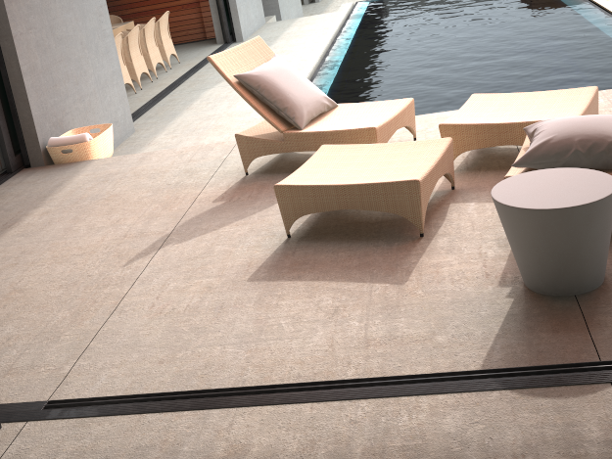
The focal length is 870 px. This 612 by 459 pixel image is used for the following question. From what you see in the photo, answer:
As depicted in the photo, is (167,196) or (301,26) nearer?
(167,196)

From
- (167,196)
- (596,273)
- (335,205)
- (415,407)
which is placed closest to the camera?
(415,407)

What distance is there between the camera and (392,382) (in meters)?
3.04

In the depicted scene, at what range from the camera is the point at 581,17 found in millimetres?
11159

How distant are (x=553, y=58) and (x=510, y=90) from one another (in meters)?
1.33

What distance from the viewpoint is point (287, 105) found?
555 cm

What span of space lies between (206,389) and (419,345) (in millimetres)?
798

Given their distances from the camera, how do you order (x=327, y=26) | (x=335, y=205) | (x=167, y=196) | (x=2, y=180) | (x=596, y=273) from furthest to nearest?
(x=327, y=26) > (x=2, y=180) > (x=167, y=196) > (x=335, y=205) > (x=596, y=273)

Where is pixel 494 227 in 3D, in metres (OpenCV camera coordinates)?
(0.90, -0.02, 4.22)

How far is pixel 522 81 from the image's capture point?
832cm

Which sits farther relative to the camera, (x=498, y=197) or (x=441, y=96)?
(x=441, y=96)

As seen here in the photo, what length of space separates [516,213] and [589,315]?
445 millimetres

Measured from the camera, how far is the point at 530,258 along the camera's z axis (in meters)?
3.43

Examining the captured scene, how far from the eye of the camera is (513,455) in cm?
258

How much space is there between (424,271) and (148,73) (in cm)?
883

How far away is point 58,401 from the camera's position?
329cm

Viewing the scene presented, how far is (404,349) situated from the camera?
3.27 meters

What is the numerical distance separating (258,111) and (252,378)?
103 inches

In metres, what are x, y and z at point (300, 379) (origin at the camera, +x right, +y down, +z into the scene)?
(-0.02, 0.53, 3.20)

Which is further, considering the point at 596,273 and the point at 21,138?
the point at 21,138

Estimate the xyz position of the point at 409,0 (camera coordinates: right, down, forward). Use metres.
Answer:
(1.99, -4.36, 16.25)

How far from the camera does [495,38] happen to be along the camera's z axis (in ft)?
35.3

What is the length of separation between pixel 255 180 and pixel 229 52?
0.91 meters
